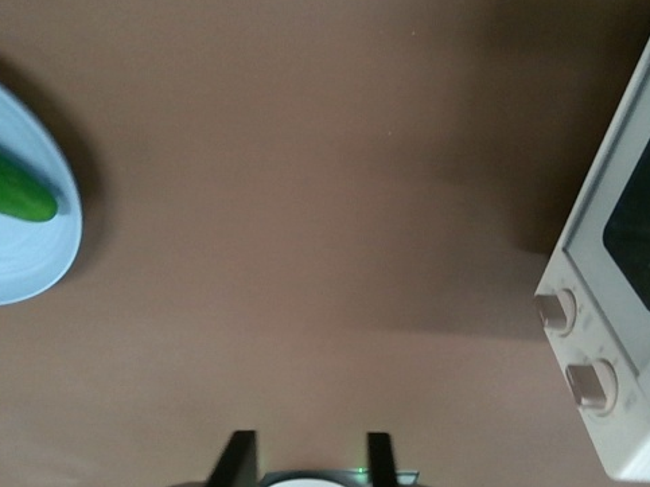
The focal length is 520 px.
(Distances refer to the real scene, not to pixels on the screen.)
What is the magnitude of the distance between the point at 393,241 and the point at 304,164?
104 millimetres

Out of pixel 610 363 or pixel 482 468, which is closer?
pixel 610 363

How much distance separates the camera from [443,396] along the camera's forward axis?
56.9cm

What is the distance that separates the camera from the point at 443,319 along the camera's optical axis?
0.502m

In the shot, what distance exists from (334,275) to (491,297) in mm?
153

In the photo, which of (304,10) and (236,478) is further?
(304,10)

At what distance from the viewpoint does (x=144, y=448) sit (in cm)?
62.2

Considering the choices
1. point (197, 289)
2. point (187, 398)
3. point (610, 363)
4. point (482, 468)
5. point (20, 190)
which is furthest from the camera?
point (482, 468)

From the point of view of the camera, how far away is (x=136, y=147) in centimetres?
40.3

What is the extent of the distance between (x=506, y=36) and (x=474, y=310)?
0.823ft

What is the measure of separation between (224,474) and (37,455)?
2.100 feet

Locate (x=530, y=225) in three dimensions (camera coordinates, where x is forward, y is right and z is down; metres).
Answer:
(0.439, 0.178, -0.015)

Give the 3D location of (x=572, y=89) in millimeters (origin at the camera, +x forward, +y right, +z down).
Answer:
(372, 180, -112)

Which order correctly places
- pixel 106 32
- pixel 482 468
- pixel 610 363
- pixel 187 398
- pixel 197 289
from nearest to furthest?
1. pixel 610 363
2. pixel 106 32
3. pixel 197 289
4. pixel 187 398
5. pixel 482 468

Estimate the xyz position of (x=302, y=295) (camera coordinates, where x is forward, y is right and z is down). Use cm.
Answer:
(48.5, -2.1, 4.9)

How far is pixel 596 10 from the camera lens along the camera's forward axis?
34.2cm

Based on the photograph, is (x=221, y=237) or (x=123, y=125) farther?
(x=221, y=237)

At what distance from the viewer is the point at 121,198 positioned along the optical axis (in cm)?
42.7

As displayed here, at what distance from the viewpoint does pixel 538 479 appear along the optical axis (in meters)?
0.672

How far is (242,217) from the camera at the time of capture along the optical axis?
1.433 feet

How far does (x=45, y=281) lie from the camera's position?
44.2cm

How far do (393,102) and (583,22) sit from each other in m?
0.137

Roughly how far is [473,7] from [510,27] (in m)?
0.030
